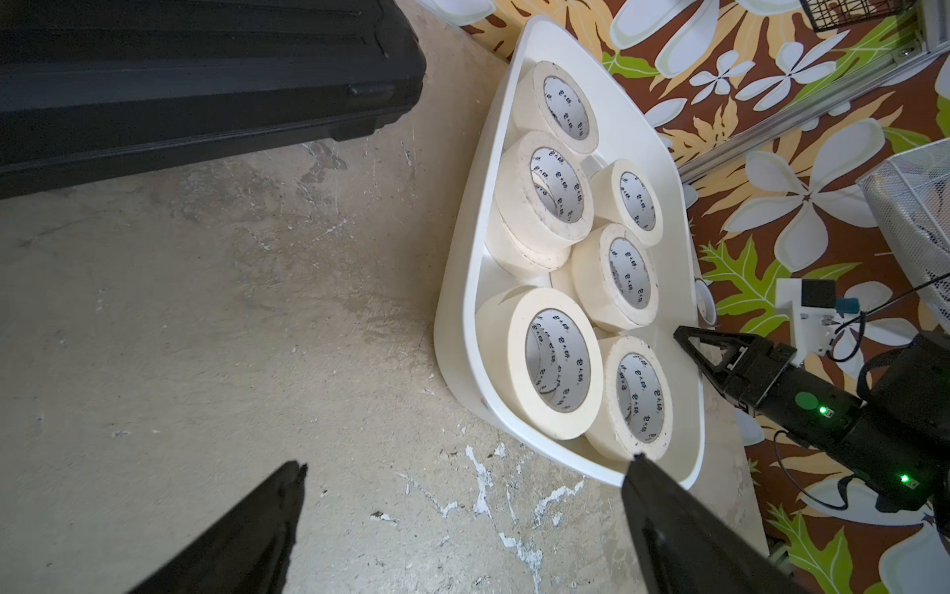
How much left-right adjustment before the fingers are lined up with the masking-tape roll near (x=608, y=273)? Report lengths in mm. Right: 143 mm.
I need to know whether the black case near (x=136, y=85) is less than 180 mm from the hand's fingertips. Reply YES or NO. NO.
Forward distance along the gripper's pointing direction, fingertips to the masking-tape roll near (x=608, y=273)? Report lengths in mm. 254 mm.
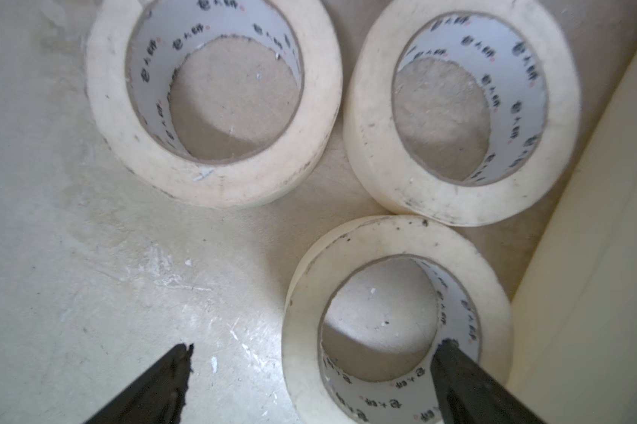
How much left-right adjustment before the fingers are lined up with the masking-tape roll near (x=351, y=410)? Report lengths in mm. Right: 16 mm.
Forward distance along the gripper's pointing direction, fingertips to the masking-tape roll near (x=351, y=410)? Report lengths in mm. 7 mm.
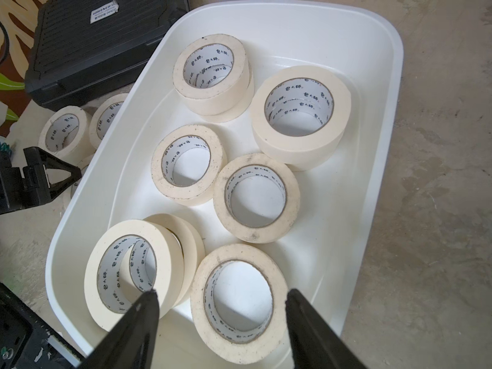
How much left-right adjustment before the fingers are lined up with the cream masking-tape roll near (x=102, y=119)? Report lengths in mm. Left: 227 mm.
Forward distance along the gripper's pointing direction, fingertips to the art tape roll near (x=301, y=104)? Report lengths in mm. 271 mm.
